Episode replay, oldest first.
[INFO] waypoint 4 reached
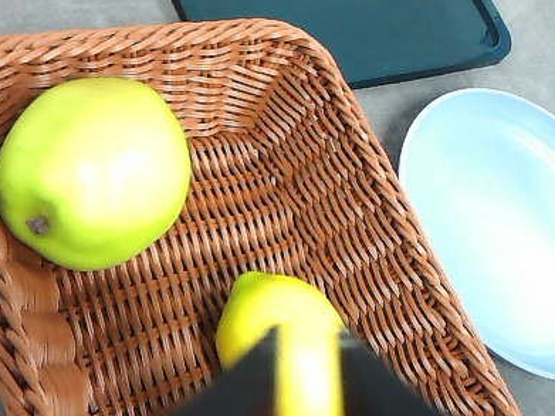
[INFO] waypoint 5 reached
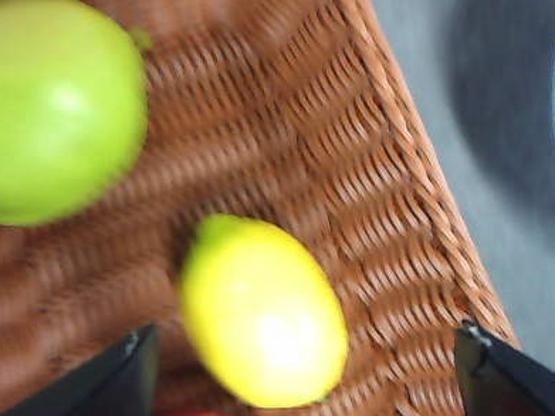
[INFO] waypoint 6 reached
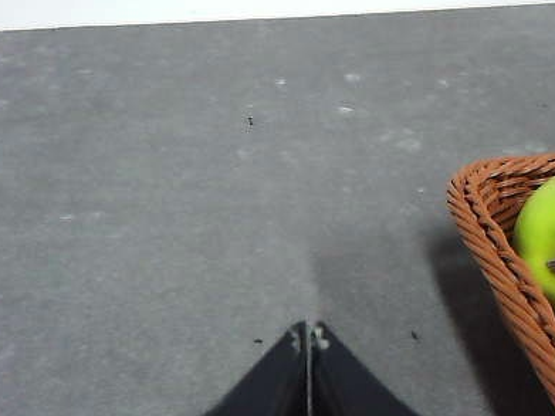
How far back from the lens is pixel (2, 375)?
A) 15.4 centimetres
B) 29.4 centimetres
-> B
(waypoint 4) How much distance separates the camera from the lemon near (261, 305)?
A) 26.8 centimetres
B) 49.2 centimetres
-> A
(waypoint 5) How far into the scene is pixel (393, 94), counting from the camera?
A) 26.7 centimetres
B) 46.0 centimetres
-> A
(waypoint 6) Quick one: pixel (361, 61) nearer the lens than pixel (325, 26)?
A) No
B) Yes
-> B
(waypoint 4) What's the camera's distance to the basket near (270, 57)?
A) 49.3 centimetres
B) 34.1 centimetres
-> B
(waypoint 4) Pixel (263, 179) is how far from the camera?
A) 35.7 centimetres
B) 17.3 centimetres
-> A
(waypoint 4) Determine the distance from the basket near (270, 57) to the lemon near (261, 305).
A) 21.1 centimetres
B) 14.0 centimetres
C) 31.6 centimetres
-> B
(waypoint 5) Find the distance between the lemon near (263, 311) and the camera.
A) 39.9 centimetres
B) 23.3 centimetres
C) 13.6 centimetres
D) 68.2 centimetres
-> B
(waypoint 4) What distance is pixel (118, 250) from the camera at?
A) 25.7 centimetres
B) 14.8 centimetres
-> A
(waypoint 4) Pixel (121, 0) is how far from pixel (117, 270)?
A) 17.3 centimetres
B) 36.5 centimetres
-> A
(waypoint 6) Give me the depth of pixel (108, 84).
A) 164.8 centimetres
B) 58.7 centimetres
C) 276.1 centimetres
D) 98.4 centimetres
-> B
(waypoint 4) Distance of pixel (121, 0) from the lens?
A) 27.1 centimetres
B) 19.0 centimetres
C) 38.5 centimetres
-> C
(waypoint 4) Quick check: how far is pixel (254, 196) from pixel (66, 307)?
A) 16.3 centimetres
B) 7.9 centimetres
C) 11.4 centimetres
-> C
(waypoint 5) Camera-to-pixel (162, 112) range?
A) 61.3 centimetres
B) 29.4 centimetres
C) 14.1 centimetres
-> B
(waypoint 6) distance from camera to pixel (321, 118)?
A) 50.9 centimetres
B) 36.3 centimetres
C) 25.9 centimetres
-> A
